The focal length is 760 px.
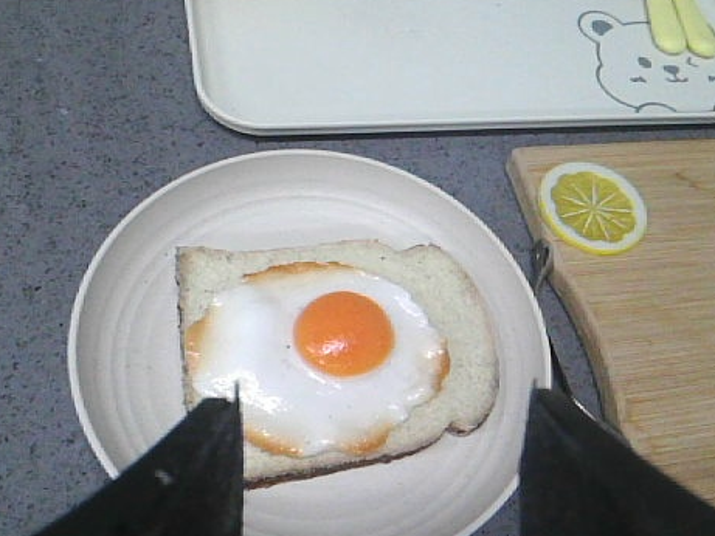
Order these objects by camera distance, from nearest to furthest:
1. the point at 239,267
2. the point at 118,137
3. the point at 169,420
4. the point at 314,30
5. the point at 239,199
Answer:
the point at 169,420 < the point at 239,267 < the point at 239,199 < the point at 118,137 < the point at 314,30

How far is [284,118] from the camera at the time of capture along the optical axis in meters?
0.42

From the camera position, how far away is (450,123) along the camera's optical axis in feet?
1.39

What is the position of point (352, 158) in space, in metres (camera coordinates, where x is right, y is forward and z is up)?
(-0.002, 0.374, 0.054)

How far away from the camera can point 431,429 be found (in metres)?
0.31

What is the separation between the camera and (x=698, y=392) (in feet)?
1.12

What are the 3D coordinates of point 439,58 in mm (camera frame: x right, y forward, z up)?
(51, 466, 129)

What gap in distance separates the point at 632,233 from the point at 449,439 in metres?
0.15

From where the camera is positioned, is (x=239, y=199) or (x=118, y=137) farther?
(x=118, y=137)

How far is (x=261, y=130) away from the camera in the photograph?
0.40m

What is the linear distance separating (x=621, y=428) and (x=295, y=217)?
17.8 centimetres

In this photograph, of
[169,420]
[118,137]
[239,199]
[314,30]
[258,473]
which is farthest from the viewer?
[314,30]

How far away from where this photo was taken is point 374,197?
0.38 metres

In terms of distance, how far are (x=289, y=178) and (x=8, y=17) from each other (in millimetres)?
191

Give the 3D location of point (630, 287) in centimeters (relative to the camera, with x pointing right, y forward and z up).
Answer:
(13.4, 37.1, -1.0)

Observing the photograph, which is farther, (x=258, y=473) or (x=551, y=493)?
(x=258, y=473)

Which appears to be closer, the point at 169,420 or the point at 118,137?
the point at 169,420

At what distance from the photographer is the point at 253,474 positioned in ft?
0.94

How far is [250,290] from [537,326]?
0.13 m

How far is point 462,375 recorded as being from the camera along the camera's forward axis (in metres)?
0.32

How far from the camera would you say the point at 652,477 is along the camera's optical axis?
87mm

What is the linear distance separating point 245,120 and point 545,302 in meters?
0.18

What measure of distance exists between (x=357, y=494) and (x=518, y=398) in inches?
3.15
